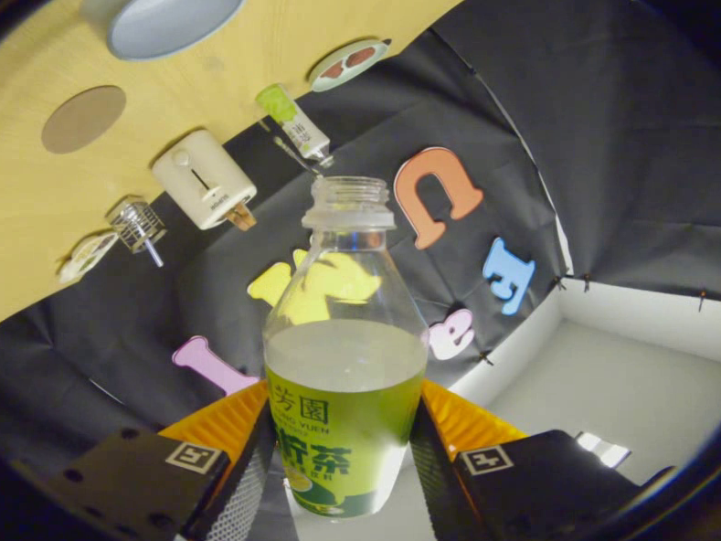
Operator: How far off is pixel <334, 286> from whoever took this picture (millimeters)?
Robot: ~97 mm
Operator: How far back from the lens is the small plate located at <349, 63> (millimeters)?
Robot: ~484 mm
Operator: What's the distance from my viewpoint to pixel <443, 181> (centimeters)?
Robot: ~88.2 cm
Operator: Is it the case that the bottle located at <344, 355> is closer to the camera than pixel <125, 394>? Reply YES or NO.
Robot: YES
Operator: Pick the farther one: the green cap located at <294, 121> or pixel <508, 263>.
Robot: Pixel <508, 263>
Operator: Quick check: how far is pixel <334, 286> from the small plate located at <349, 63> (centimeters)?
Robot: ~64.9 cm
